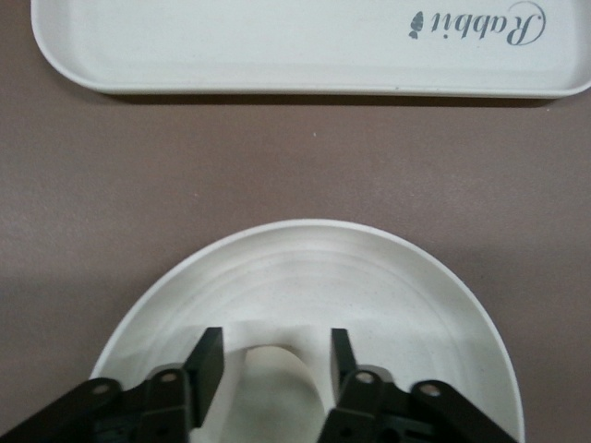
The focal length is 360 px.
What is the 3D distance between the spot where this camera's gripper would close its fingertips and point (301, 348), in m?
0.016

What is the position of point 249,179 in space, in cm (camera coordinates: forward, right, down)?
(18.4, -2.5, -2.4)

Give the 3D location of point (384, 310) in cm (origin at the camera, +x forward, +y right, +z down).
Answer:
(17.8, 4.3, 4.2)

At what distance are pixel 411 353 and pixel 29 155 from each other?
0.692 feet

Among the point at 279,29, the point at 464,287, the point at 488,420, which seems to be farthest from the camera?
the point at 279,29

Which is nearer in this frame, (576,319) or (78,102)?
(78,102)

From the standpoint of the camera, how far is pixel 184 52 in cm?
17.9

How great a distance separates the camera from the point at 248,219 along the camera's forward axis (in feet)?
0.598

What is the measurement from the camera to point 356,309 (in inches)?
7.04

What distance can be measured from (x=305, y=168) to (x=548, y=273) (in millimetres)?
150

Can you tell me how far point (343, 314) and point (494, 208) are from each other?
0.346ft

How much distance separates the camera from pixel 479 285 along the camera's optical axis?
19.6cm

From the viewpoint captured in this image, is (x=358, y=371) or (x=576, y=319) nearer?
(x=358, y=371)

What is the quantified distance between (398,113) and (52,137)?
0.178m

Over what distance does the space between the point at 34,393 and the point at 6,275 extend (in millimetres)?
57

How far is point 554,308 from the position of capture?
201 mm

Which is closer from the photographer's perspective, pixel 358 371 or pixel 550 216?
pixel 358 371

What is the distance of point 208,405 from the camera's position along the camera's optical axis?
0.140 meters

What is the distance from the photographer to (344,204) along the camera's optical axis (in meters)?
0.189

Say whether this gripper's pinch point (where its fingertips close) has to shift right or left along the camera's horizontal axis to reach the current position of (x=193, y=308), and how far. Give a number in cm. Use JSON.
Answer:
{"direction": "left", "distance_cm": 3.8}

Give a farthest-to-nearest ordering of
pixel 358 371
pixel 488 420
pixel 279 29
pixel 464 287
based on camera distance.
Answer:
pixel 279 29 → pixel 464 287 → pixel 358 371 → pixel 488 420

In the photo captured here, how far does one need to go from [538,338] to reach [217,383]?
175mm

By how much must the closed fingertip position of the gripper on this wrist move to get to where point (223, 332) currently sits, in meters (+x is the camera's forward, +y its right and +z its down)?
(0.005, -0.025, -0.011)

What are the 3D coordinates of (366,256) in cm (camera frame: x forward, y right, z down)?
(17.0, 3.2, 1.5)

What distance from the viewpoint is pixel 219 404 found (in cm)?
16.9

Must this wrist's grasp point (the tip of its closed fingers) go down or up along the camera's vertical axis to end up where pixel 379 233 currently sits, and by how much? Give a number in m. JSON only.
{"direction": "up", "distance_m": 0.058}

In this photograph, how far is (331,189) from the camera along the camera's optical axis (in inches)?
7.43
